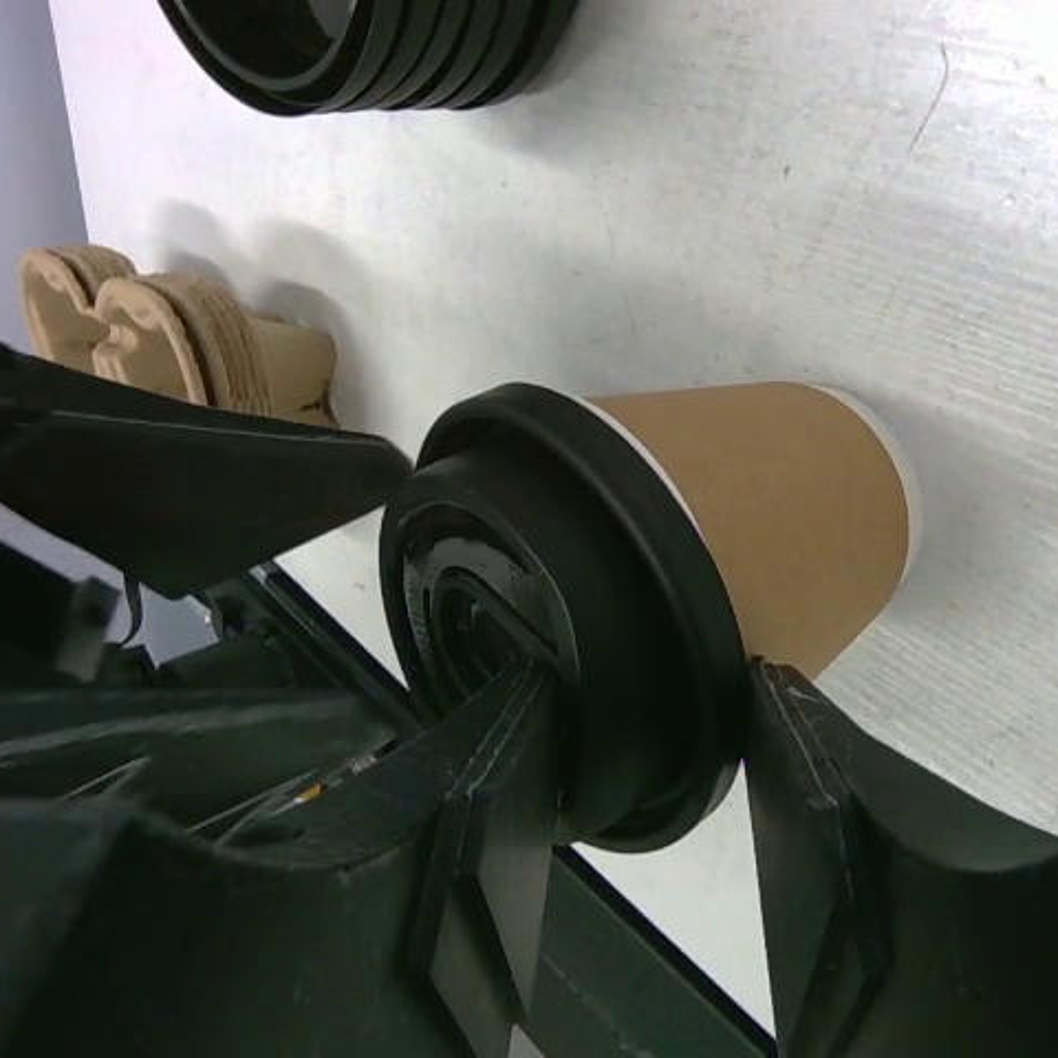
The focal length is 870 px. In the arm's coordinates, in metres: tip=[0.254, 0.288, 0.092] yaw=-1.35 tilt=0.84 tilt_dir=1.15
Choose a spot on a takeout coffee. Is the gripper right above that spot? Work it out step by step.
Takeout coffee: pixel (774, 497)
Where the gripper would land: (886, 498)
Offset right in the picture: about 0.009 m (measured in the arm's xy plane; from this camera angle, the point appears left of the landing spot)
Offset up in the picture: about 0.021 m
Picture right, in the arm's axes = (cos(yaw), sin(yaw)) = (cos(-1.35), sin(-1.35)) = (0.219, -0.976)
Picture up, in the arm's axes = (-sin(yaw), cos(yaw)) = (0.976, 0.219)
Move = offset right * picture right + offset up * picture up = 0.009 * (0.219, -0.976) + 0.021 * (0.976, 0.219) = (0.022, -0.004) m
Goal = tip + move = (0.254, 0.288) + (0.022, -0.004) = (0.276, 0.284) m
Distance to move = sqrt(0.022^2 + (-0.004)^2) = 0.022 m
Lined up (within 0.02 m)? 0.022 >= 0.02, so no
